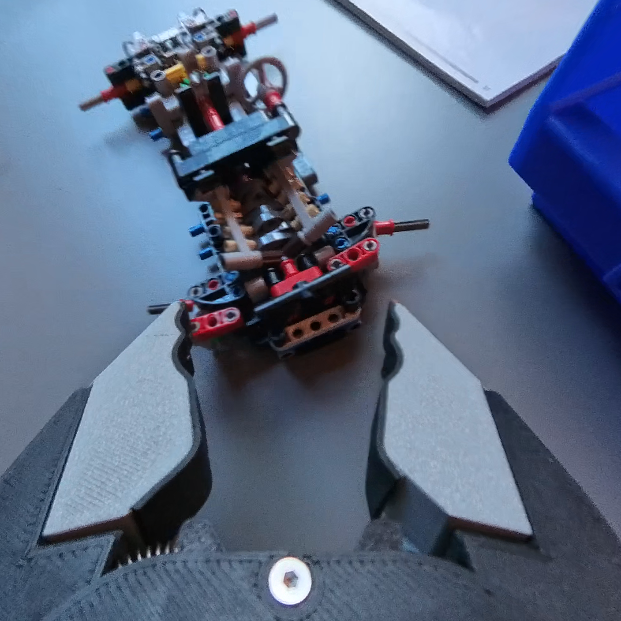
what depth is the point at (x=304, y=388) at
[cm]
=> The point at (x=304, y=388) sits about 15.6 centimeters away.
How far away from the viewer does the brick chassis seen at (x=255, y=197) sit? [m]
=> Maybe 0.159 meters.
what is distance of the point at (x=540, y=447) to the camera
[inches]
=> I'd say 3.0 inches.
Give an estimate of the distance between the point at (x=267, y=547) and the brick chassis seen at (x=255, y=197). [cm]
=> Somewhere around 14.5 centimeters.
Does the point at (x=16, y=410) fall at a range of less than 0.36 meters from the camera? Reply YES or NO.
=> YES
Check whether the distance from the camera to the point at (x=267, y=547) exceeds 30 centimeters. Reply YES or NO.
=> NO
